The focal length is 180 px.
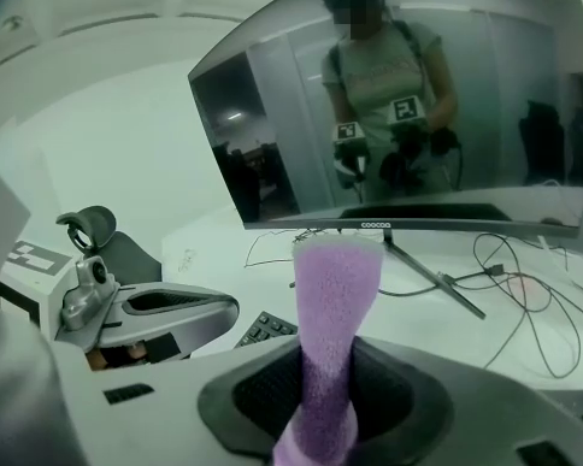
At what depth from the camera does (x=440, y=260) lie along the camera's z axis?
0.27 meters

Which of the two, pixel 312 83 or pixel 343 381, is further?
pixel 312 83

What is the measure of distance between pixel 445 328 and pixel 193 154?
185.1 centimetres

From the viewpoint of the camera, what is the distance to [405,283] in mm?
256

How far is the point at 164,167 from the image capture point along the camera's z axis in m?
1.45

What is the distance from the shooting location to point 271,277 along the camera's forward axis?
16.11 inches

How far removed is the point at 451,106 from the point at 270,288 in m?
0.41

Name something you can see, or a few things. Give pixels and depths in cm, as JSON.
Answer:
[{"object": "cloth", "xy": [334, 311], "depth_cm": 8.9}]

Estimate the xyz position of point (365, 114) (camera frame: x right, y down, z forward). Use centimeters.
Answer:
(8.4, -14.6, 18.8)

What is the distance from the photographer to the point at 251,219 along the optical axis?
413 millimetres

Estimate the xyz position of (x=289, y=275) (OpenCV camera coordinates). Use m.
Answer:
(-0.005, 0.093, 0.395)

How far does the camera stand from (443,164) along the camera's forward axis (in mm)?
161

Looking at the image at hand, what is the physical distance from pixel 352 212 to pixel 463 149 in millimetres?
171

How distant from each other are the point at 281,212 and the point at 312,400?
303mm

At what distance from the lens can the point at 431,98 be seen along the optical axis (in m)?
0.14

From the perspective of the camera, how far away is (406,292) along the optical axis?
0.789ft

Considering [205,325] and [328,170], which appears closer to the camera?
[205,325]

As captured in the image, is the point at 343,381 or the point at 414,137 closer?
the point at 343,381
